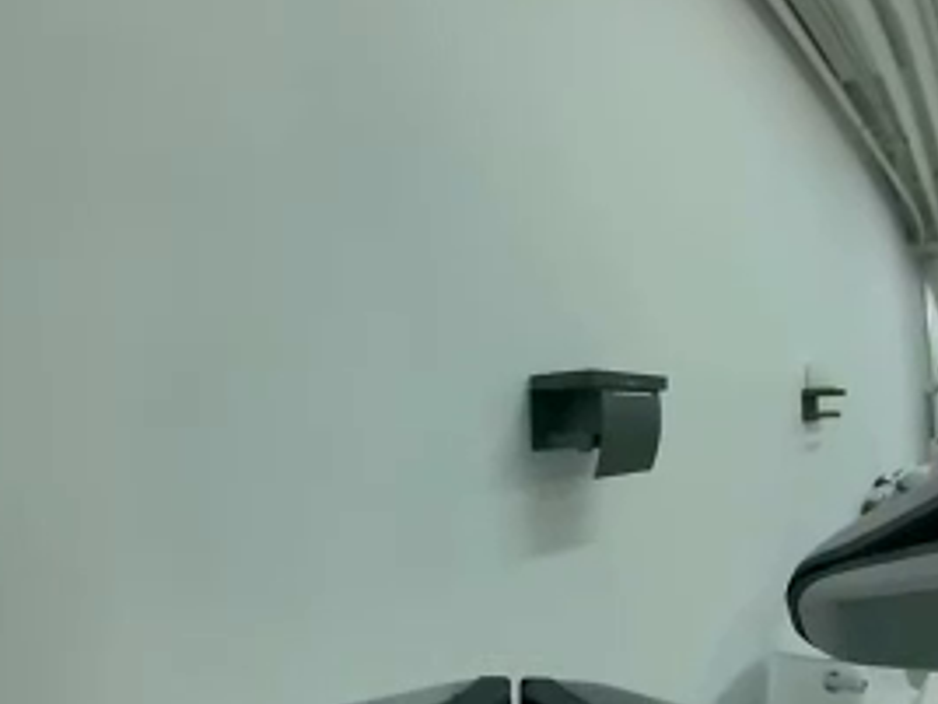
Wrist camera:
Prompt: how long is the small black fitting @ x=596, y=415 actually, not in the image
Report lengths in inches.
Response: approx. 6.8 inches

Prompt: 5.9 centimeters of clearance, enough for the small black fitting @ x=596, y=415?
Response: no

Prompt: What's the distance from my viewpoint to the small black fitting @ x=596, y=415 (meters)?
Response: approx. 0.620 meters

